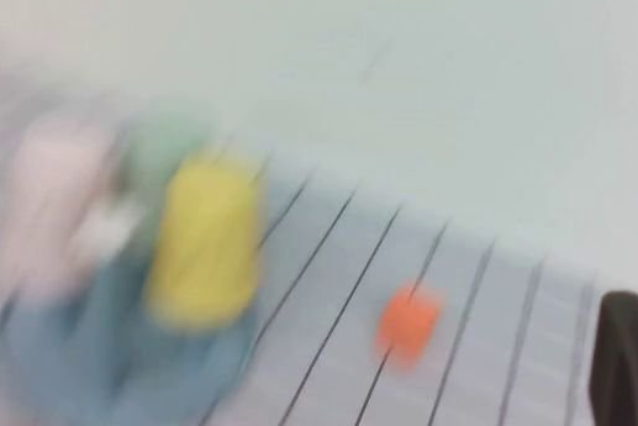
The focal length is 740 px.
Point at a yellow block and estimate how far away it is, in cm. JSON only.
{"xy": [204, 271], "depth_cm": 42.2}
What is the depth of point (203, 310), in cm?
43.1
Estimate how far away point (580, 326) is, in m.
0.596
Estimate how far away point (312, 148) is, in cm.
66.7
